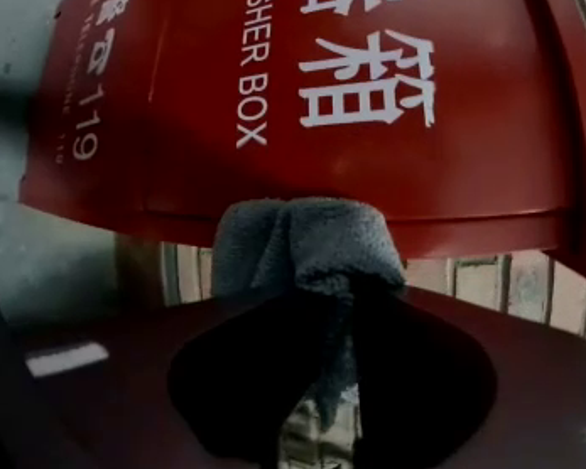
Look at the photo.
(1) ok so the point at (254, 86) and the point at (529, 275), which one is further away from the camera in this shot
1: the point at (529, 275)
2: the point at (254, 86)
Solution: 1: the point at (529, 275)
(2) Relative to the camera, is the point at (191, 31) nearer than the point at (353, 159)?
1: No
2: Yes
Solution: 1: No
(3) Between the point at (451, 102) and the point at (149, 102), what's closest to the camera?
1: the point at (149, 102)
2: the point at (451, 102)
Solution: 2: the point at (451, 102)
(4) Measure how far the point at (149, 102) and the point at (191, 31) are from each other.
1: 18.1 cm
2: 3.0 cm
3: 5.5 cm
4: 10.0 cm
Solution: 3: 5.5 cm
